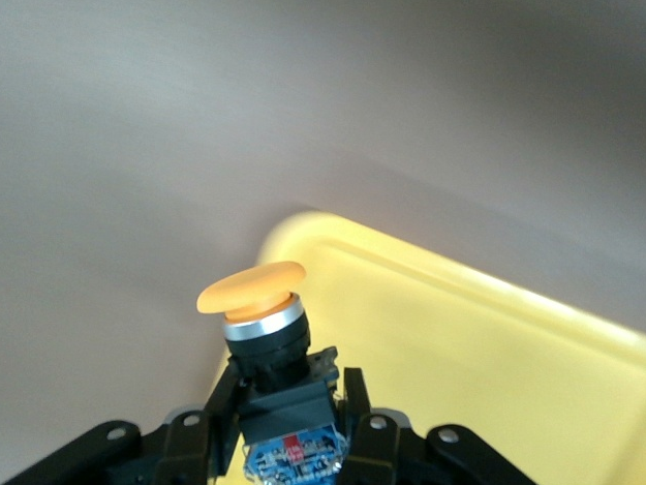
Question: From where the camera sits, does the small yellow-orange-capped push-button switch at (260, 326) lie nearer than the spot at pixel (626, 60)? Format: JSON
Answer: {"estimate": true}

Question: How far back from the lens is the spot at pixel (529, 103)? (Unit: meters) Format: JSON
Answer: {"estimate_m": 0.269}

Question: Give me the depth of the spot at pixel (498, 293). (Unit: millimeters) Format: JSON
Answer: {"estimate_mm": 260}

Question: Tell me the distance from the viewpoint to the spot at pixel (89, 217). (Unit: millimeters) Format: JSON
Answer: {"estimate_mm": 282}

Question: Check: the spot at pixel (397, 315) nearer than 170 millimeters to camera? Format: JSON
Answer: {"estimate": false}

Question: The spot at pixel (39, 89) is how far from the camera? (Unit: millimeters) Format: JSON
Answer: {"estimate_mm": 270}

